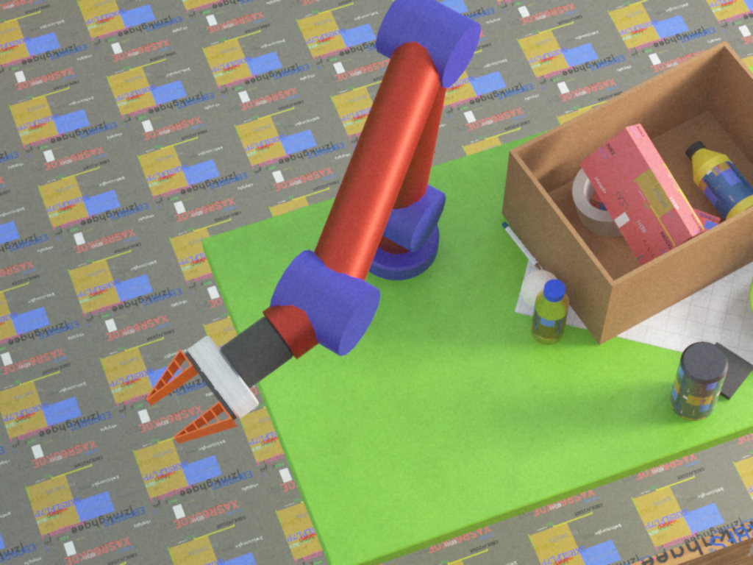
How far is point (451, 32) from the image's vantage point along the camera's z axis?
107.72 inches

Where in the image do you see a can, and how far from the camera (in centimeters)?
(698, 380), 290.8 centimeters

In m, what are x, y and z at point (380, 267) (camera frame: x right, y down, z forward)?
(0.006, -0.022, 3.093)

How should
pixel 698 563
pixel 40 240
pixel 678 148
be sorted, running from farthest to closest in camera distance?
pixel 40 240, pixel 678 148, pixel 698 563

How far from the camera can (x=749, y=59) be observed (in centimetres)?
422.4

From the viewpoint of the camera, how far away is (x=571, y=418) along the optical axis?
9.876 ft

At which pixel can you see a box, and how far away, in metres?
(641, 194), 2.999 metres

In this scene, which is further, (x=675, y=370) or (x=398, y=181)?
(x=675, y=370)

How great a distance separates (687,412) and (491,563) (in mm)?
793

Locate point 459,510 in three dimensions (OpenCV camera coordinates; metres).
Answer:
(0.114, 0.314, 2.938)

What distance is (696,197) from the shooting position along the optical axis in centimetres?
319.4

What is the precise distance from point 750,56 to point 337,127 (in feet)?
2.753

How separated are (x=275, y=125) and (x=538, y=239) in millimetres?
1152

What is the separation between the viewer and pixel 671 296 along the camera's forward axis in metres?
3.074

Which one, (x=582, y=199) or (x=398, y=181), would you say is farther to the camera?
(x=582, y=199)

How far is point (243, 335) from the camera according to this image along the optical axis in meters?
2.623

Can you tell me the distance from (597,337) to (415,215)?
32.2 cm

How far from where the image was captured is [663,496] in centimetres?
375.0

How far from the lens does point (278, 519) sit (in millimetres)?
3718
